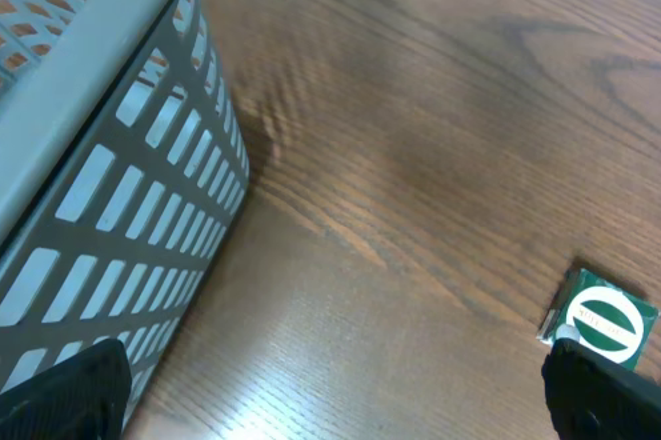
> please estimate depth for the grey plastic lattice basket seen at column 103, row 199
0.150 meters
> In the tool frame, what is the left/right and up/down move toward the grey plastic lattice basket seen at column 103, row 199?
0.079 meters to the left / 0.010 meters up
